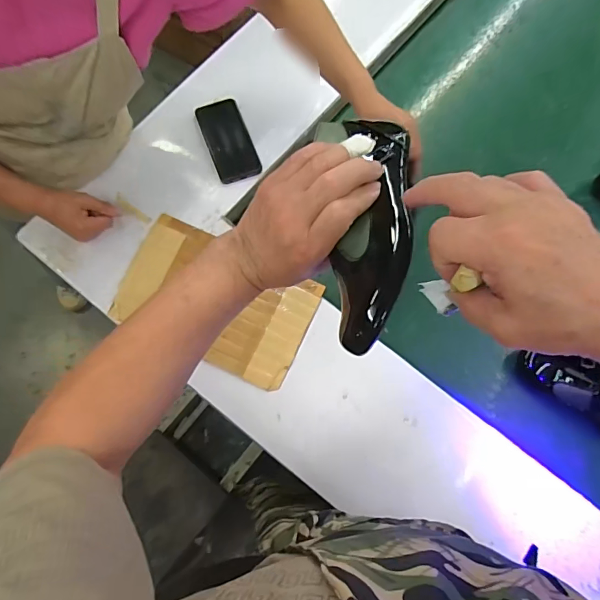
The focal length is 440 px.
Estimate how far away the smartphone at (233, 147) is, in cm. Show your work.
Edges: (213, 103), (243, 179)
Real size across the view ≈ 15.0 cm
Apparent size = √((243 - 213)² + (179 - 103)²) = 82 px
Distance = focal length · real size / apparent size = 440 · 15.0 / 82 = 80.5 cm
